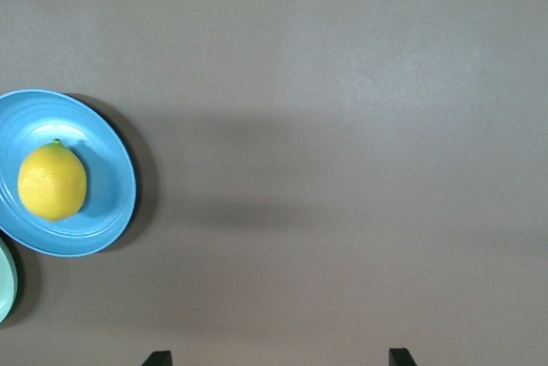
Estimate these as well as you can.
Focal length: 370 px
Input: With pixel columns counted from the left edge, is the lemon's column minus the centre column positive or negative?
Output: negative
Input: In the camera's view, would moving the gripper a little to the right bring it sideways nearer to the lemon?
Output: no
